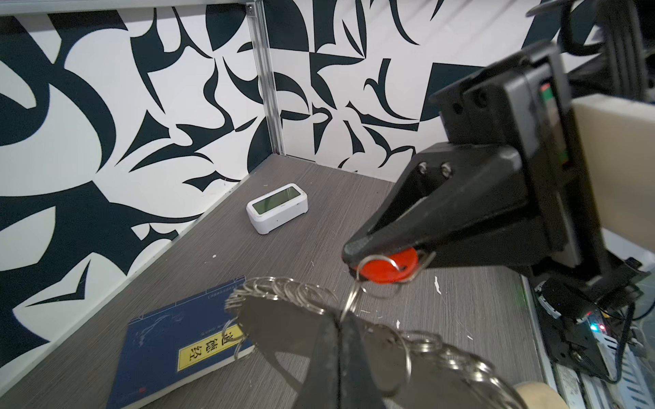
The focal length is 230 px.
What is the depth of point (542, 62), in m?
0.084
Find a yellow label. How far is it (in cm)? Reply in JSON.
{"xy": [201, 350], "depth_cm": 34.4}
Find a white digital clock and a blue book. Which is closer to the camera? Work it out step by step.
White digital clock: at (280, 205), depth ≈ 53.3 cm
Blue book: at (176, 347), depth ≈ 34.7 cm
Comparison: 34.7 < 53.3
Closer to the camera: blue book
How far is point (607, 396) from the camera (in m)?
0.313
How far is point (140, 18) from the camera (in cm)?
40.3
